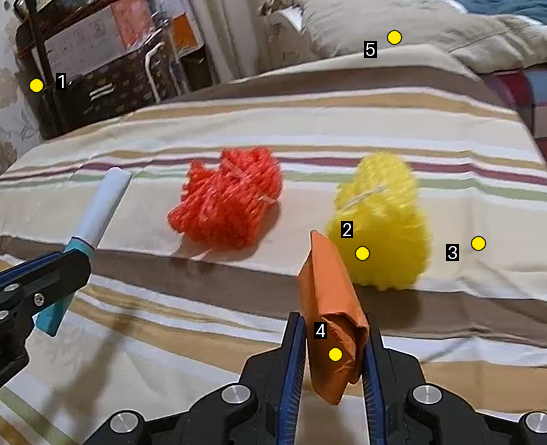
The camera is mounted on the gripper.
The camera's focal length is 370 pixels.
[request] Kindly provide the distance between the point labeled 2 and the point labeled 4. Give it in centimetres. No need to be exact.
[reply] 8
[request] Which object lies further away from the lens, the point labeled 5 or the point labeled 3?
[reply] point labeled 5
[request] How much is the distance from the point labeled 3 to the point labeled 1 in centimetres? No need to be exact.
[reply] 142
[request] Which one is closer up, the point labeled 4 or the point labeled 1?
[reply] point labeled 4
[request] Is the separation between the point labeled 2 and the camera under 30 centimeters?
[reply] yes
